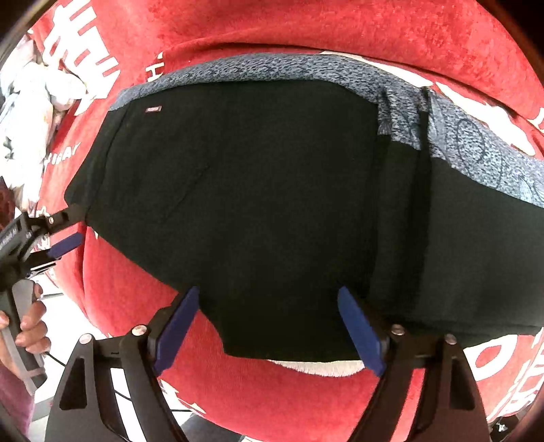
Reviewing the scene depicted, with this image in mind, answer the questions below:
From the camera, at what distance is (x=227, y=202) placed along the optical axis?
0.135 meters

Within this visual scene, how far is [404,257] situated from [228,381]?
0.553 ft

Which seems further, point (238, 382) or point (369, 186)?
point (238, 382)

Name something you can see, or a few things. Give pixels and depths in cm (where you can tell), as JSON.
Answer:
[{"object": "small label", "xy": [153, 109], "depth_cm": 15.6}, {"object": "pants", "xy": [255, 190], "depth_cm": 12.9}, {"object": "red blanket", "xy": [272, 390], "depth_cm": 13.6}, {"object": "crumpled white cloth", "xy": [30, 95]}]

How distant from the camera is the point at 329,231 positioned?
0.378ft

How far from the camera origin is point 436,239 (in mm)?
77

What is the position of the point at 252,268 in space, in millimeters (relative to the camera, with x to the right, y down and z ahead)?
(-10, 22, 127)

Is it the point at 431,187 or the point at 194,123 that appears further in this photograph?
the point at 194,123

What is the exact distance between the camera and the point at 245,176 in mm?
132

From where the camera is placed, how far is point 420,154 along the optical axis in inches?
3.56

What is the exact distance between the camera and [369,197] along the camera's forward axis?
10.9cm

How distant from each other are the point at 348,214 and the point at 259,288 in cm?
6.9

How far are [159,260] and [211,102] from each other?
0.442 ft

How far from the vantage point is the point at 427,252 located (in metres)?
0.083

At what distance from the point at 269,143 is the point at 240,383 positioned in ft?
0.621

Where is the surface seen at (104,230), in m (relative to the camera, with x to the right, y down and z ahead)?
(-0.165, -0.002, 0.164)

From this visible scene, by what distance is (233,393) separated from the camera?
14.6cm

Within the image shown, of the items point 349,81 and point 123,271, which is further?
point 123,271
